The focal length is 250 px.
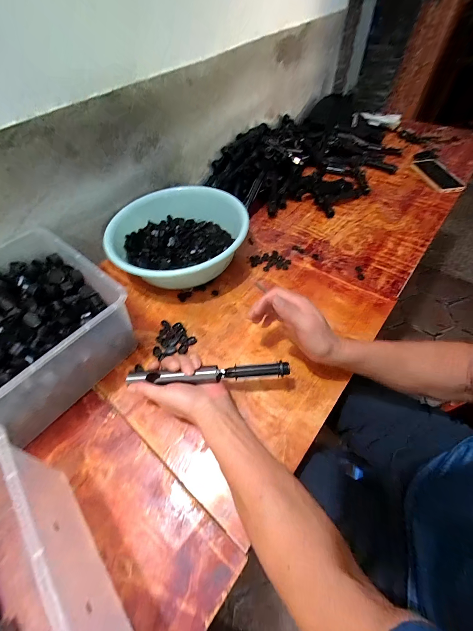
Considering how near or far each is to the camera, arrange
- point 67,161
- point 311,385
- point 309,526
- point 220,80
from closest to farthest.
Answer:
point 309,526 → point 311,385 → point 67,161 → point 220,80

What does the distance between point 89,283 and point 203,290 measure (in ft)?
0.718

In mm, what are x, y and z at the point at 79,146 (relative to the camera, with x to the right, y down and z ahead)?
(-299, -322, 486)

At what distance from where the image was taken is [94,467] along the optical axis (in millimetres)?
374

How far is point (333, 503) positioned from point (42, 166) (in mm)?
766

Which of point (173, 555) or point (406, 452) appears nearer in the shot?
point (173, 555)

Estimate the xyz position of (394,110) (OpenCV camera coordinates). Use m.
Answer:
(1.044, -1.352, 1.677)

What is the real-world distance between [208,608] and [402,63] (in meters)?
2.355

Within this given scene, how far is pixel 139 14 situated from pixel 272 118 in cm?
59.6

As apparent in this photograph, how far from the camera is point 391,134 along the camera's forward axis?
35.46 inches

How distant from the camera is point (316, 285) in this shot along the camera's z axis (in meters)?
0.549

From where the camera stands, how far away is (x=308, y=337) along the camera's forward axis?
34.5cm

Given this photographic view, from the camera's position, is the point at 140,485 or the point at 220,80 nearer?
the point at 140,485

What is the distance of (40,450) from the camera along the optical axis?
1.257 feet

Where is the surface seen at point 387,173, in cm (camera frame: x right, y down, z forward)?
(46.2, -43.4, 77.9)

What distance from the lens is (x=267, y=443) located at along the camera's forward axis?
37.5 centimetres

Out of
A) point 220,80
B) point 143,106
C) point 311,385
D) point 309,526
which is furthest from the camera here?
point 220,80

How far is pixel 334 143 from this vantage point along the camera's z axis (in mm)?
821

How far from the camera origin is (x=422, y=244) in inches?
23.56

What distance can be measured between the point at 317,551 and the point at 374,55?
228.2cm

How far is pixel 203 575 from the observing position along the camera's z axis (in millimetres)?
300

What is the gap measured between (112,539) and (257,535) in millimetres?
190
